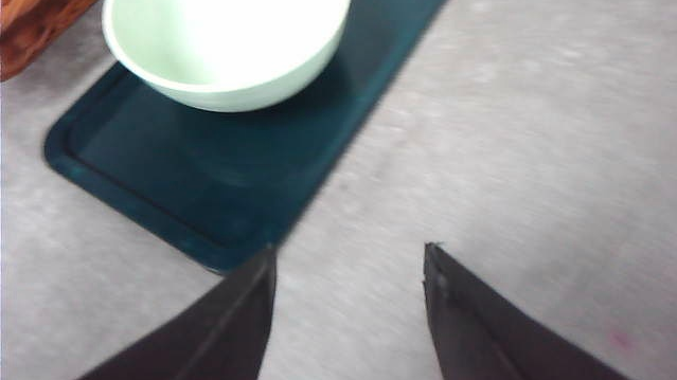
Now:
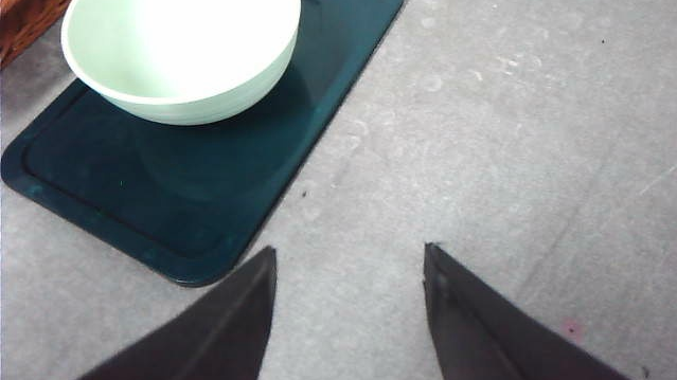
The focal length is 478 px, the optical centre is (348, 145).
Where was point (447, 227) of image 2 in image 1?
[491, 227]
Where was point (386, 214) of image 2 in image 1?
[428, 212]
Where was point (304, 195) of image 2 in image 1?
[344, 187]
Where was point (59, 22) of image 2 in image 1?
[101, 1]
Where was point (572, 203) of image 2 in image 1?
[632, 210]
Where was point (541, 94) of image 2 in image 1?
[603, 88]
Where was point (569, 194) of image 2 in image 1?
[629, 199]
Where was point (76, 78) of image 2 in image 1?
[116, 61]
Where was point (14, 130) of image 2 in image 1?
[56, 111]
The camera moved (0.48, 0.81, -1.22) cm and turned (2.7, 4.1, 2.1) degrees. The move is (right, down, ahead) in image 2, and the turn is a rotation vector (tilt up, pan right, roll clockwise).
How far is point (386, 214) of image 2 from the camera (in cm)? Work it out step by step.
In image 1: (428, 212)
Lens distortion: small
With the camera's turn undone = (428, 212) rotated by (-2.7, -4.1, -2.1) degrees = (396, 232)
Parallax in y = 232 - 214 = 18 px
Pixels from centre = 232 - 145 = 87 px
Depth = (focal length × move down - pixels from centre × move ahead) / parallax = (478 × 0.81 - 87 × (-1.22)) / 18 = (387.18 - (-106.14)) / 18 = 493.32 / 18 = 27.4 cm
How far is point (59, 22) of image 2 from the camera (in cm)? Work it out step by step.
In image 1: (101, 1)
Lens distortion: small
With the camera's turn undone = (101, 1) rotated by (-2.7, -4.1, -2.1) degrees = (55, 30)
Parallax in y = 30 - 22 = 8 px, too small to triangulate
Estimated depth ≈ 35.6 cm
